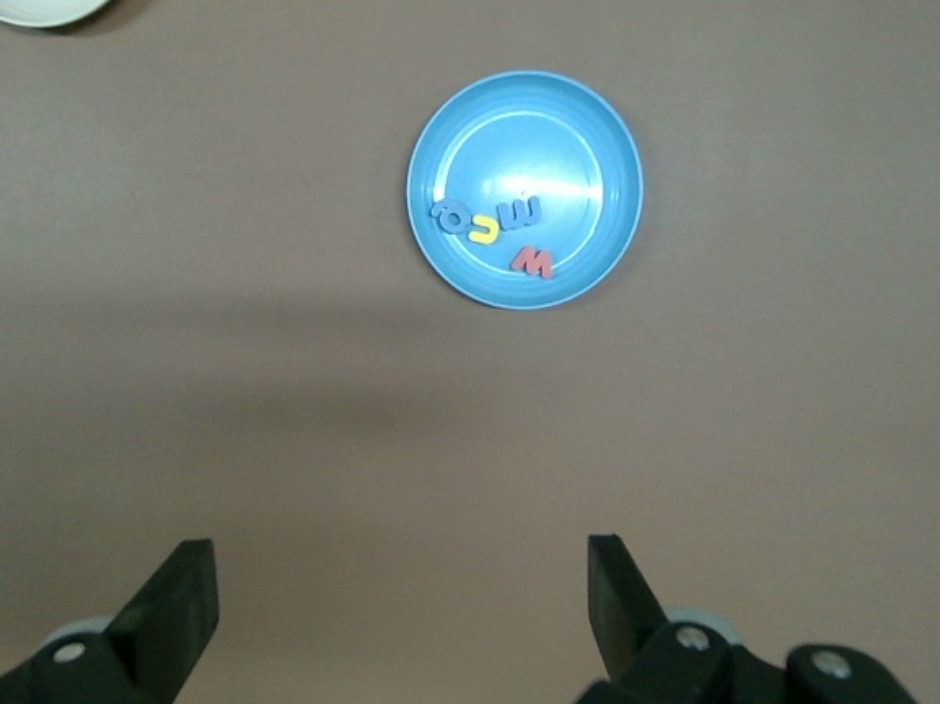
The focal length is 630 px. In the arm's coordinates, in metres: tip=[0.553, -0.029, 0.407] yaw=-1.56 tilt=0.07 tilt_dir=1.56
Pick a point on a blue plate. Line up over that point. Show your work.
Blue plate: pixel (527, 181)
Where the gripper would land: (460, 329)
Gap right in the picture ≈ 0.059 m
Gap up in the picture ≈ 0.130 m
Picture right, in the arm's axes = (cos(yaw), sin(yaw)) = (cos(-1.56), sin(-1.56)) = (0.011, -1.000)
Picture up, in the arm's axes = (-sin(yaw), cos(yaw)) = (1.000, 0.011)
Move = gap right × picture right + gap up × picture up = 0.059 × (0.011, -1.000) + 0.130 × (1.000, 0.011) = (0.131, -0.058) m
Target = tip + move = (0.553, -0.029) + (0.131, -0.058) = (0.684, -0.087) m
Length of the move = √(0.131² + (-0.058)²) = 0.143 m
Lined up already (within 0.02 m)? 0.143 ≥ 0.02, so no
